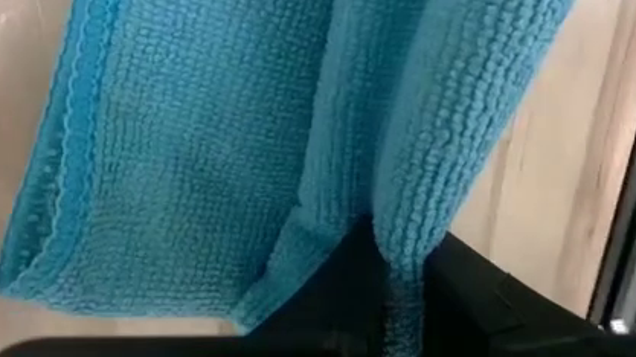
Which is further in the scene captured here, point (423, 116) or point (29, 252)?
point (29, 252)

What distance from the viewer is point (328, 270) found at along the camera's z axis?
0.08 m

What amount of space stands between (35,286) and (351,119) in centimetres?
7.2

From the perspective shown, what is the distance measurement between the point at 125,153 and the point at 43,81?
0.064ft

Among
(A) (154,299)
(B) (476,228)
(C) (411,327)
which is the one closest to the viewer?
(C) (411,327)

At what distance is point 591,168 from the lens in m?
0.16

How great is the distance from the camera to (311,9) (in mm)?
99

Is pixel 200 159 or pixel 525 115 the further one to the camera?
pixel 525 115

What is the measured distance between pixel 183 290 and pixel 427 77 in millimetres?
72

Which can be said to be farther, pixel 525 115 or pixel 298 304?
pixel 525 115

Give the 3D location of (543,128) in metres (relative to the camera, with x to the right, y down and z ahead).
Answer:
(0.067, -0.015, 0.141)

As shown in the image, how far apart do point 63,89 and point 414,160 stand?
0.211ft

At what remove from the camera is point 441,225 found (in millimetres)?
85

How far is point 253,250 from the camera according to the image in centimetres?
11.5

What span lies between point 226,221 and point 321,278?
1.66 inches

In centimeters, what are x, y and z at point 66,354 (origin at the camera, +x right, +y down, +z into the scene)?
(-1.8, 1.2, 3.7)

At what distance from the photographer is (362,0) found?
3.61 inches

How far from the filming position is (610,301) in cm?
19.9

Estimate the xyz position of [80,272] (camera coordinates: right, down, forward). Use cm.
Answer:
(-4.9, 1.9, 10.6)

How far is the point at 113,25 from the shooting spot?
0.09 m

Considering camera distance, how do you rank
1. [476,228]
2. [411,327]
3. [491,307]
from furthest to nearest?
1. [476,228]
2. [411,327]
3. [491,307]

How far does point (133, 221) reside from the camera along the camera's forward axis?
106mm
